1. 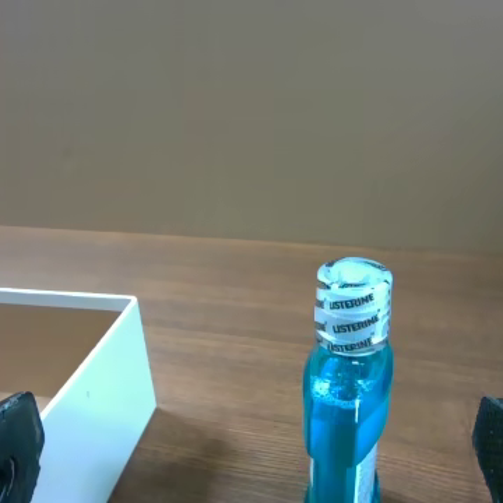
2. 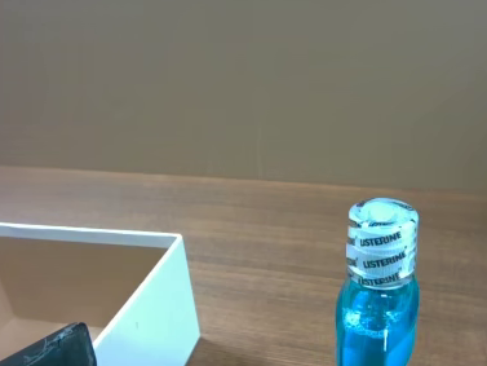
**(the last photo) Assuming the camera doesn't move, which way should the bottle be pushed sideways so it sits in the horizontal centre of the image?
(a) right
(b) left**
(b)

